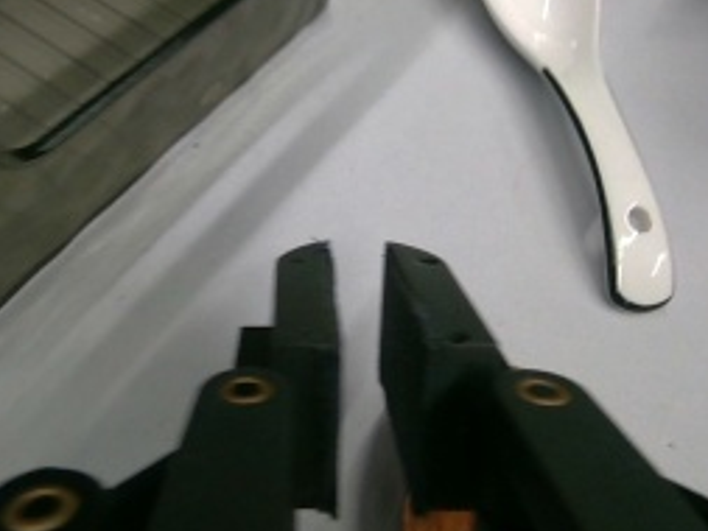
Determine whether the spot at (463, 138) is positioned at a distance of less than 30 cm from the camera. Yes
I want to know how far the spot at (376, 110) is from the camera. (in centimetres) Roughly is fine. Roughly 16 cm
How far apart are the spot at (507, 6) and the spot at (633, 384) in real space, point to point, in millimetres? Roughly 110 mm
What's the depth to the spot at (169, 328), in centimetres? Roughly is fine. Roughly 12 cm
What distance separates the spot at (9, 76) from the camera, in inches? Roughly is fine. Roughly 5 in
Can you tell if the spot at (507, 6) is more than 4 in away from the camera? Yes
